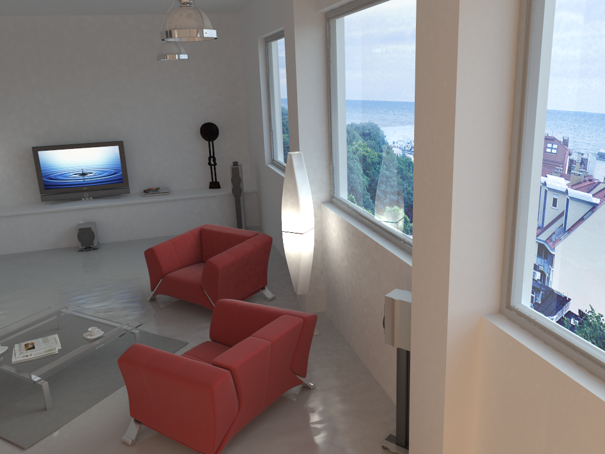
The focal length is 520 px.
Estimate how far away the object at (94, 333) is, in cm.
467.0
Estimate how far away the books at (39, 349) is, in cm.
446.9
